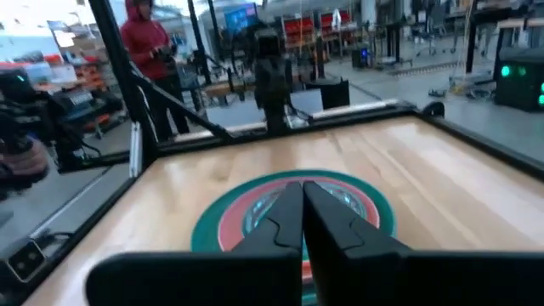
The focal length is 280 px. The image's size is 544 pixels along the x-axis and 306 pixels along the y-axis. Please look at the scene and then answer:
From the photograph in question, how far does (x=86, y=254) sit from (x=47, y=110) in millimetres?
439

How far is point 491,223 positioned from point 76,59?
5000 millimetres

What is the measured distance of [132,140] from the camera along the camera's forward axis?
2.371 ft

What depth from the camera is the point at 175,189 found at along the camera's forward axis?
57.2 cm

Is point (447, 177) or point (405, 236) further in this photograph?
point (447, 177)

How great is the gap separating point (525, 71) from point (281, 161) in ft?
12.55

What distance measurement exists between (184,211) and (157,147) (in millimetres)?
361

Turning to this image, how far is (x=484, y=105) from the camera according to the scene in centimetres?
340.8

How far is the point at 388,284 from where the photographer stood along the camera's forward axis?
4.2 cm

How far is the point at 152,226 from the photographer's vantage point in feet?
1.49

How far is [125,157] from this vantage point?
772 mm

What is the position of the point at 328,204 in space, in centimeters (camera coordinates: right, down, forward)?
(1.7, 1.5, 8.3)

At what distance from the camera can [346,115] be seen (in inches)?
31.23

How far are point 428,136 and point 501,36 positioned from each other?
4379 millimetres

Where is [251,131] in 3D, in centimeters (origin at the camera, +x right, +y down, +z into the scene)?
(-6.0, -6.4, 78.7)

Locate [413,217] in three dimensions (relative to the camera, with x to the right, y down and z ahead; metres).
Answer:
(0.191, 0.086, 0.371)

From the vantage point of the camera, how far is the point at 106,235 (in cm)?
45.5

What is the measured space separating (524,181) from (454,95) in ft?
14.13

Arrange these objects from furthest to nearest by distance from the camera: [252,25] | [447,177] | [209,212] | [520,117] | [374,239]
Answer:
1. [520,117]
2. [252,25]
3. [447,177]
4. [209,212]
5. [374,239]

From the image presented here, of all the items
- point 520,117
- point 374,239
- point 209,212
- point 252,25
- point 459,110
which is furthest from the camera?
point 459,110

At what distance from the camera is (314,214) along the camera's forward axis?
0.263 ft

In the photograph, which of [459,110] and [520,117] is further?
[459,110]
